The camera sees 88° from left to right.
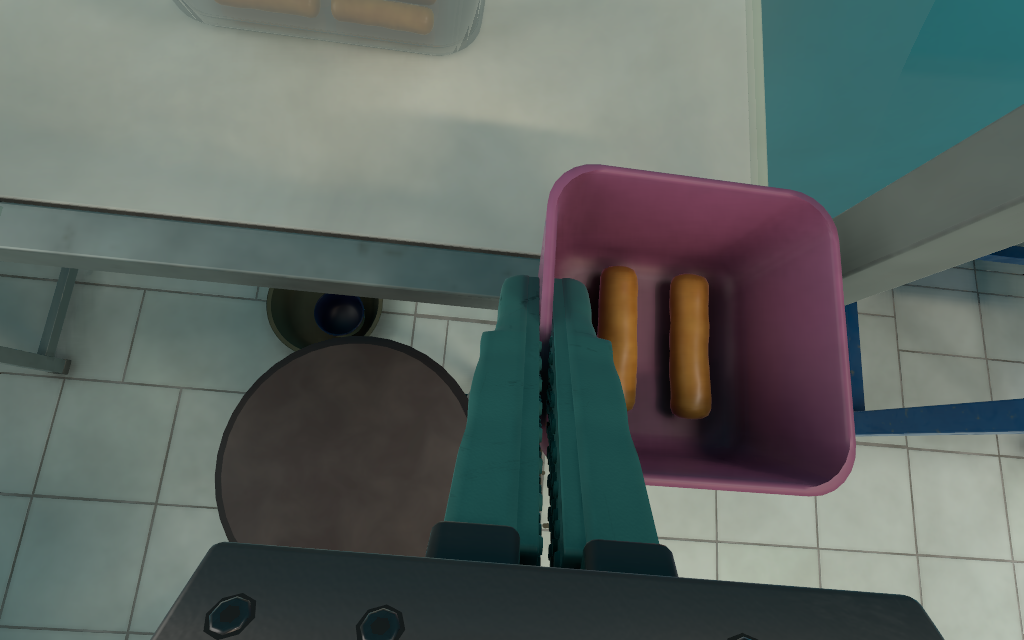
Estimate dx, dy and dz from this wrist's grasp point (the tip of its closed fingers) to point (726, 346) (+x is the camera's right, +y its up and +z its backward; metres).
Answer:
(0.066, -0.015, -0.021)

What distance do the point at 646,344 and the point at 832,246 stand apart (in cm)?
6.4

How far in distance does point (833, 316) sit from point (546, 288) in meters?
0.08

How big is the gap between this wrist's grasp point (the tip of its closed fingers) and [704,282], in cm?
5.8

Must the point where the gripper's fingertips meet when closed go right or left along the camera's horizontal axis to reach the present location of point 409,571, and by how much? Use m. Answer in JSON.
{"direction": "left", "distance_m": 0.021}

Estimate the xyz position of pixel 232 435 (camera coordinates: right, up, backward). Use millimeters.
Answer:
(-269, -111, -513)

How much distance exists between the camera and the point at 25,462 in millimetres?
910

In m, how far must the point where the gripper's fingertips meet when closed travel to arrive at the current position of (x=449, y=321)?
0.88

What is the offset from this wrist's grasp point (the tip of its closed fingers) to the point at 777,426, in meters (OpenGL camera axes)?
(0.071, -0.038, 0.005)

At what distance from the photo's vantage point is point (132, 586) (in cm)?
88.4

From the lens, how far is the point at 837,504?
103.0 cm

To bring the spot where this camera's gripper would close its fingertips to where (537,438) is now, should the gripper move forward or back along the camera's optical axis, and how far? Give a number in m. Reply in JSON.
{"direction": "back", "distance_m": 0.071}

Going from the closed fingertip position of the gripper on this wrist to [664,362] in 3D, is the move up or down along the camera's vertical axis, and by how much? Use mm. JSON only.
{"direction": "down", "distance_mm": 21}

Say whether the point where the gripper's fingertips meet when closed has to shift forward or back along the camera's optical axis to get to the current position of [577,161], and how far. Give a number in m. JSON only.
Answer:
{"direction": "forward", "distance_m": 0.098}

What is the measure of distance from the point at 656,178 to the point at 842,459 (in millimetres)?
89

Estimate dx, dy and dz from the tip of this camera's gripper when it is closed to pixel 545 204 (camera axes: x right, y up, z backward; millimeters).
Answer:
(7, 50, -91)

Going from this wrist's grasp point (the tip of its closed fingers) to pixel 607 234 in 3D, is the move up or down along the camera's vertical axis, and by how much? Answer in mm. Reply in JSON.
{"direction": "up", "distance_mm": 23}

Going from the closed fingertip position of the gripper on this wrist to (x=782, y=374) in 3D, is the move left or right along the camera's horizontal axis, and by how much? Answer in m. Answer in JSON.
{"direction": "right", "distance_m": 0.073}

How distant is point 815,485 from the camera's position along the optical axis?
13.4 centimetres

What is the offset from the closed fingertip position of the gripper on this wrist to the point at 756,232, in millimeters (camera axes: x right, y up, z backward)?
(69, 22, -3)
